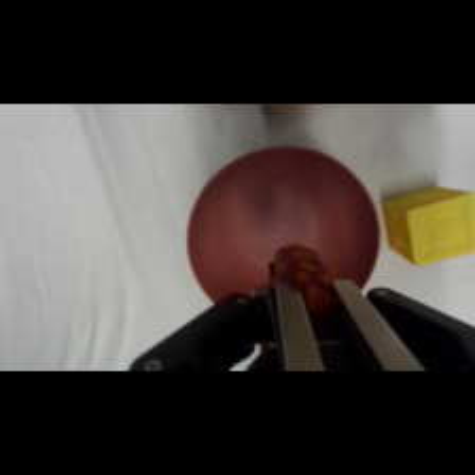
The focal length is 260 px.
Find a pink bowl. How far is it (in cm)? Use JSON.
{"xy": [268, 200], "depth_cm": 27.7}
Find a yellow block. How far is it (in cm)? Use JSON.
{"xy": [433, 225], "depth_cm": 23.1}
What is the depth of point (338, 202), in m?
0.254
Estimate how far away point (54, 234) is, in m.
0.311
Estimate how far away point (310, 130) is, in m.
0.258
